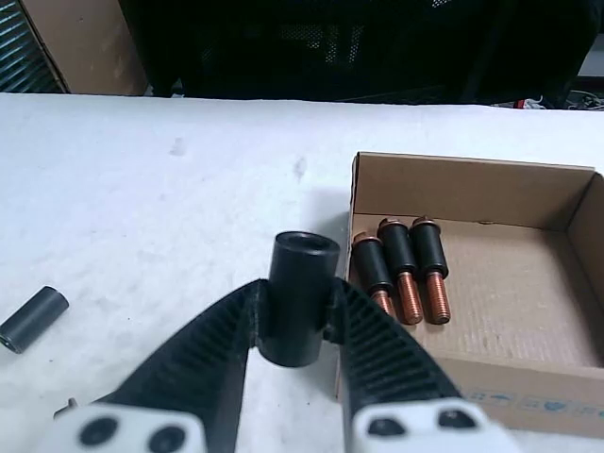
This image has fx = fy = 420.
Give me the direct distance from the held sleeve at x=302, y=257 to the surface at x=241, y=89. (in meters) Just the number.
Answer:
0.532
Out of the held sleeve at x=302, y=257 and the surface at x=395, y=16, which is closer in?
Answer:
held sleeve at x=302, y=257
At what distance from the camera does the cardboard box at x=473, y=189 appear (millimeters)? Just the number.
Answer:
278
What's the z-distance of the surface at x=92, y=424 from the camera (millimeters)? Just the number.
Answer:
72
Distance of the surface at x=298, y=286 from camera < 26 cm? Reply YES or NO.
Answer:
YES.
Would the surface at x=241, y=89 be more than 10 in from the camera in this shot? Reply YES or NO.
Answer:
YES.
